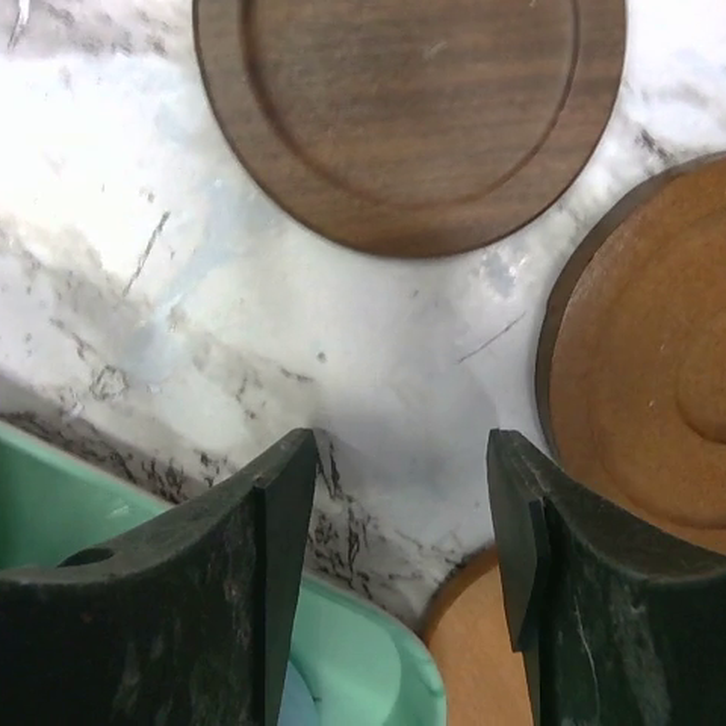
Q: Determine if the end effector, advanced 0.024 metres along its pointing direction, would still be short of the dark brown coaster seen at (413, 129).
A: Yes.
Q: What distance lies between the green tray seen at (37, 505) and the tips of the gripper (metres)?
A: Approximately 0.09 metres.
